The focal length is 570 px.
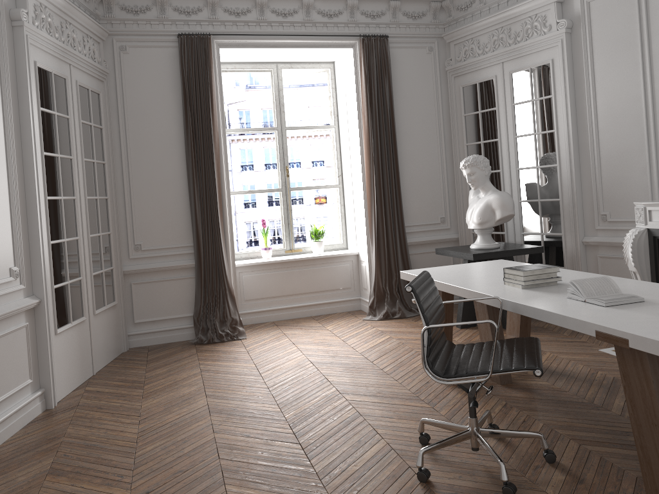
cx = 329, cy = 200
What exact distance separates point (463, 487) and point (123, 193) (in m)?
4.33

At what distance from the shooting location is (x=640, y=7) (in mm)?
4755

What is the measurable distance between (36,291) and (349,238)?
376 cm

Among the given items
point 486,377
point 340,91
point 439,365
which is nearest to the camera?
point 486,377

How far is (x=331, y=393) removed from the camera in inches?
155

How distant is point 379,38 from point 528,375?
395 cm

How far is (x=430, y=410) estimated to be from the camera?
3.51 metres

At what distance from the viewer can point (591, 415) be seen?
3267 mm

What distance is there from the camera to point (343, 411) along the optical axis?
3.59 meters

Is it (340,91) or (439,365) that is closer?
(439,365)

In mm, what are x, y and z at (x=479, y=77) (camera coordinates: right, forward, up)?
(1643, 6221, 1349)

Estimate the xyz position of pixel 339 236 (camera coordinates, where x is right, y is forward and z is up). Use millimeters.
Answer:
(126, 7180, -449)

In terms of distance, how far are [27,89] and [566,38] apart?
15.0 feet

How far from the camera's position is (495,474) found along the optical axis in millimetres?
2679

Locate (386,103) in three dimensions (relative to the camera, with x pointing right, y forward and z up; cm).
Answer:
(64, 635, 108)

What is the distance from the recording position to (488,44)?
19.9 feet

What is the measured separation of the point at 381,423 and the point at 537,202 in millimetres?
3201

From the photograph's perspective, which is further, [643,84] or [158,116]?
[158,116]

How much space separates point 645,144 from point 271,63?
4.10m

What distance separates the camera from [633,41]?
4.82m

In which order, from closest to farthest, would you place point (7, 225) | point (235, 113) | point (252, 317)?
1. point (7, 225)
2. point (252, 317)
3. point (235, 113)

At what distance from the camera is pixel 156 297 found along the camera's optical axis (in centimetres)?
577

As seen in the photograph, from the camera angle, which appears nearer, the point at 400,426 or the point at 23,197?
the point at 400,426
